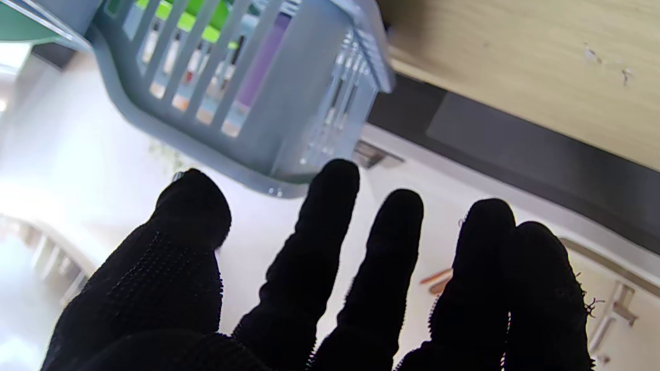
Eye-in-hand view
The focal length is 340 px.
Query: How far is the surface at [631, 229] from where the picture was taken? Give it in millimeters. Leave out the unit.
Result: 442
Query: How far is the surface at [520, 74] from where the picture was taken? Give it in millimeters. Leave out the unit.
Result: 358
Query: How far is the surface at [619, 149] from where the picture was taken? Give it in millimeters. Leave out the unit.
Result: 416
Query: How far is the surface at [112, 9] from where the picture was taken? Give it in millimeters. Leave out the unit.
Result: 235
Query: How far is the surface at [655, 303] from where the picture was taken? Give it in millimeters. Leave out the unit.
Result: 424
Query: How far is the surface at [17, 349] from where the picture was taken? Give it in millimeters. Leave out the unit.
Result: 916
